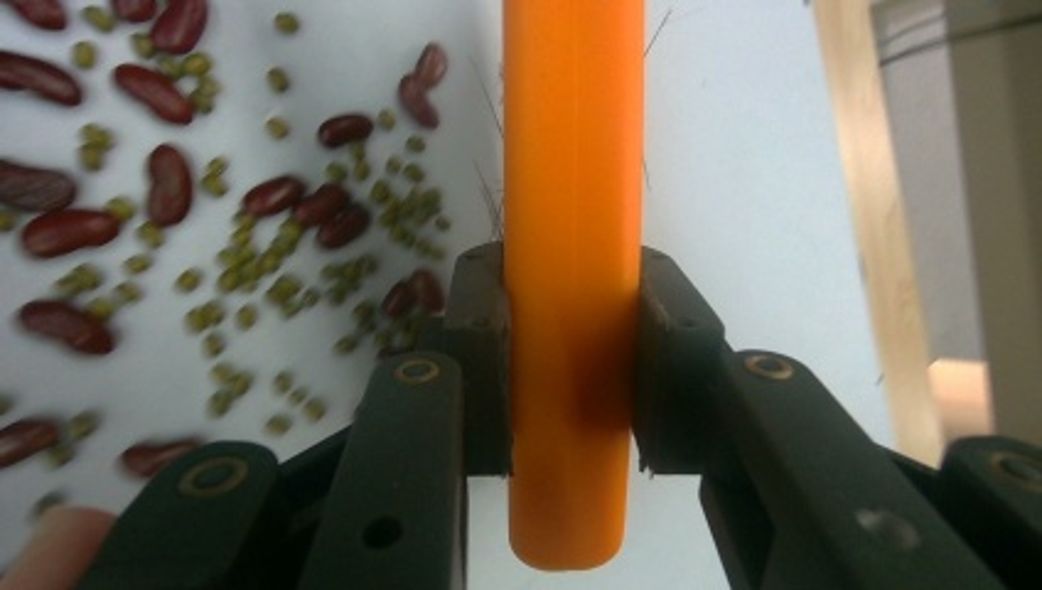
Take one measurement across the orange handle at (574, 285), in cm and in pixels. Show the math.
Actual span ≈ 1.9 cm
Edges: (507, 285), (637, 285)
Span in the image = 637 - 507 = 130 px
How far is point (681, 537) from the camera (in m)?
0.211
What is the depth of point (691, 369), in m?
0.070
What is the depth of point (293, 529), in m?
0.060
